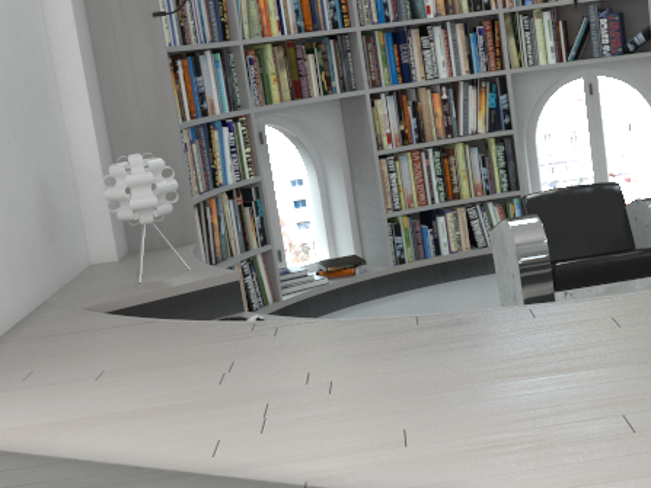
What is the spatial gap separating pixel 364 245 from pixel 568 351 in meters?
5.00

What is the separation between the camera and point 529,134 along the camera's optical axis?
8.63m

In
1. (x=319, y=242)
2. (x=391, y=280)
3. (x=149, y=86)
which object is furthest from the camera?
(x=319, y=242)

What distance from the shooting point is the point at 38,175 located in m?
5.60

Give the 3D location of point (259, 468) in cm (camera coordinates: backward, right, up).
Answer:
(-277, -14, -48)

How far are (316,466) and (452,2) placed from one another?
573 centimetres

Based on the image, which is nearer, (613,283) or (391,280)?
(613,283)

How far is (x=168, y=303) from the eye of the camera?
5.29m

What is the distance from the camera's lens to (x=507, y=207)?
8374 millimetres

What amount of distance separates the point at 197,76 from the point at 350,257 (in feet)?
5.58

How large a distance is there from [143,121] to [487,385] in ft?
12.1

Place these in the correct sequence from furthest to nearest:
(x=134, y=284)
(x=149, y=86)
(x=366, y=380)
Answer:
(x=149, y=86), (x=134, y=284), (x=366, y=380)

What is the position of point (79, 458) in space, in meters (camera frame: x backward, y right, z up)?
(-3.06, -0.56, -0.50)

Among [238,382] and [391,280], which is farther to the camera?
[391,280]

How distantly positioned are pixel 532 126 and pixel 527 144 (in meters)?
0.13

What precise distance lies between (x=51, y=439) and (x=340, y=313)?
4.53m

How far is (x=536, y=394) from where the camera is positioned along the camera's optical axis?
2.98 meters

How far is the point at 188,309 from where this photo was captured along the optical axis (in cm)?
534

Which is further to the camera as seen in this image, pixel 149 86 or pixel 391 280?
pixel 391 280

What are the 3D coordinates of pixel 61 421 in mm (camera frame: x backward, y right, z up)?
(-3424, -675, -460)

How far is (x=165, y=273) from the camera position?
5.69 m

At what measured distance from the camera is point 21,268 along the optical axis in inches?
203

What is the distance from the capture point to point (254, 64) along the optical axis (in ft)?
24.4
